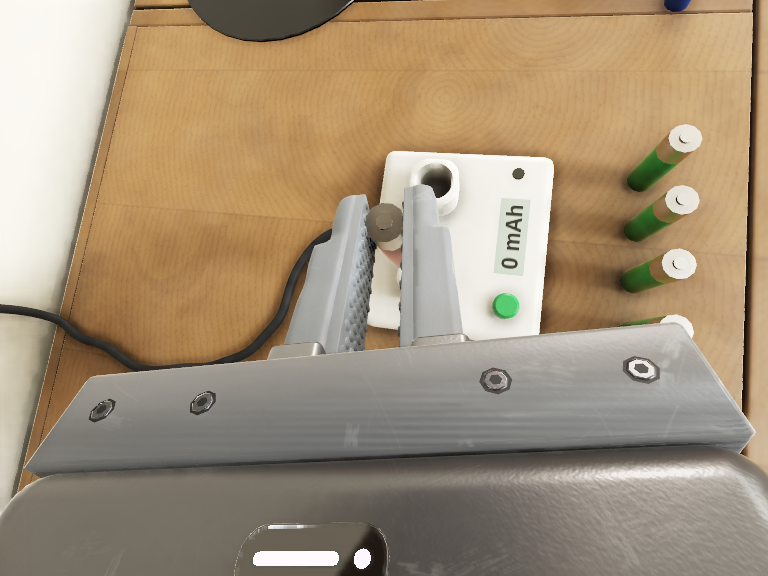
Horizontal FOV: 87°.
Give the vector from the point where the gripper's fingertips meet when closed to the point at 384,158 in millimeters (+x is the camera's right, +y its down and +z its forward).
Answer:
(-2, -58, 114)

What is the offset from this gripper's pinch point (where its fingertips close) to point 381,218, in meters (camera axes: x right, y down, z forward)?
(-0.003, 0.005, -0.017)

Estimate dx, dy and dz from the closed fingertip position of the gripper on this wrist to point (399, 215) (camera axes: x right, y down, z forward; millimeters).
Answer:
(3, 4, -16)

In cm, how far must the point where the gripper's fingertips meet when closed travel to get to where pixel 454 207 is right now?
8.5

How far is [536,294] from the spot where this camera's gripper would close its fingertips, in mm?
110

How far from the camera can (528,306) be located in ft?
0.72

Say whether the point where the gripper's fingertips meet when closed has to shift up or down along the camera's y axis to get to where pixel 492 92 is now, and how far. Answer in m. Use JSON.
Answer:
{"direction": "up", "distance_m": 0.098}

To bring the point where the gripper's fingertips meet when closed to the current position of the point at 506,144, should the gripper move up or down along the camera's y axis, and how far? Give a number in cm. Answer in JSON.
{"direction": "up", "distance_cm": 6.2}

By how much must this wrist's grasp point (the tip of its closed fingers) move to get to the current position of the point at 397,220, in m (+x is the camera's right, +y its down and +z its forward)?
(0.002, 0.005, -0.016)

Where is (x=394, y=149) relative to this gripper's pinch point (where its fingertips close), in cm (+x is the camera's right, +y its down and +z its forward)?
(0.5, -6.4, 11.4)

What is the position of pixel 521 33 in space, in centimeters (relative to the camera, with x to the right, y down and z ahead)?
(9.0, -16.6, 26.1)

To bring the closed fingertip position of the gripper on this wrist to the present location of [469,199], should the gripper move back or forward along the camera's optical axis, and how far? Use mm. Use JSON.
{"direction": "forward", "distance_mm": 81}

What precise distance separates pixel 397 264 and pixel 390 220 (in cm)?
4.2

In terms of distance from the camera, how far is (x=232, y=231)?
27.9 cm

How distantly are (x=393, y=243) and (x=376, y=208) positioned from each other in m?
0.01

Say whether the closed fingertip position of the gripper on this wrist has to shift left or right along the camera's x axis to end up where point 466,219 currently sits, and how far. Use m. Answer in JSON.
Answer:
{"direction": "right", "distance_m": 0.045}

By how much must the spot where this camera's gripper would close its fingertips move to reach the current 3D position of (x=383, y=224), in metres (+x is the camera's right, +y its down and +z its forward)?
(-0.002, 0.007, -0.017)

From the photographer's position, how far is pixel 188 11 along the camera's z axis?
31.5 cm

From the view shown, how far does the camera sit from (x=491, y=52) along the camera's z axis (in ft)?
0.86
